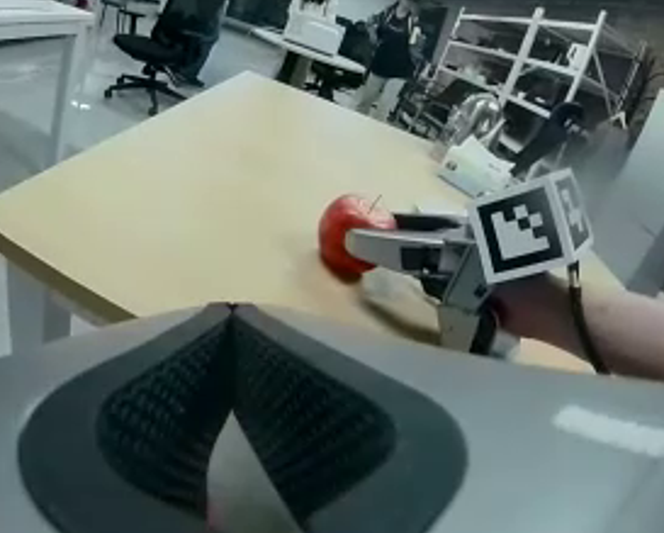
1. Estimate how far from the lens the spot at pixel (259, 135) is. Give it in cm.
About 61.2 centimetres
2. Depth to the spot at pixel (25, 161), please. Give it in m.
About 1.230 metres
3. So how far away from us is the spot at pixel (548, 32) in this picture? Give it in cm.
About 333.9 centimetres
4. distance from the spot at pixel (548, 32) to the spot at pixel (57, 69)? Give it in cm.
About 483.3 centimetres
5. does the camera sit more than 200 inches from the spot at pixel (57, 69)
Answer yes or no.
No
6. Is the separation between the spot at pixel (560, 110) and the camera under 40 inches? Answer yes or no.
No
